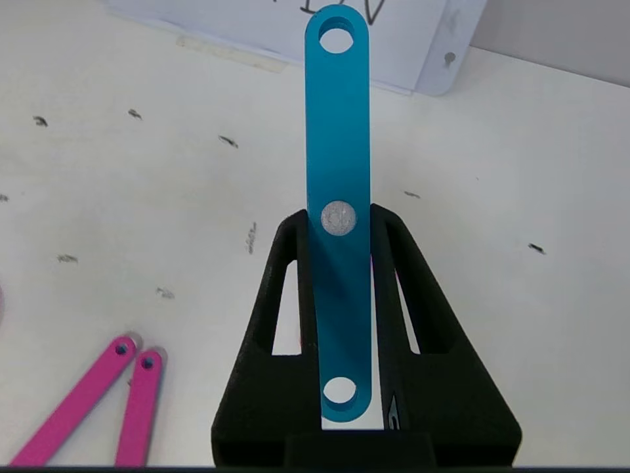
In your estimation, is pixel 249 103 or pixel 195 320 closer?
pixel 195 320

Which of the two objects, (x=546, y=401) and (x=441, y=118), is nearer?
(x=546, y=401)

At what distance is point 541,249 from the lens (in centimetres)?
34.1

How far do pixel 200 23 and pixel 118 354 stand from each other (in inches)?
11.47

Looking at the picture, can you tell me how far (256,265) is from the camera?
340 mm

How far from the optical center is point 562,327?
32.6 centimetres

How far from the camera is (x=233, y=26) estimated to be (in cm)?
37.7

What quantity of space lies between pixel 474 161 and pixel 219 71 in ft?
0.772

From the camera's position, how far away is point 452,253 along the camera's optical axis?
34.1 centimetres

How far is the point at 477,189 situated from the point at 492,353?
0.426 ft

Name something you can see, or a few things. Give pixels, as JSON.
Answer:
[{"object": "blue bar", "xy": [338, 131]}]

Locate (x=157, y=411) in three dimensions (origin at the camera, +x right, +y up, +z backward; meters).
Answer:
(-0.118, -0.131, -0.314)

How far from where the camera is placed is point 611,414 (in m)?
0.311

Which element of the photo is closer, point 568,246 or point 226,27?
point 568,246

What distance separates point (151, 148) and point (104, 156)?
4.2 cm

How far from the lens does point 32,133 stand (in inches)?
14.59

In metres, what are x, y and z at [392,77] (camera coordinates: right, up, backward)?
(0.066, 0.136, -0.369)

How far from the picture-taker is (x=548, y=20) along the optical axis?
338 mm
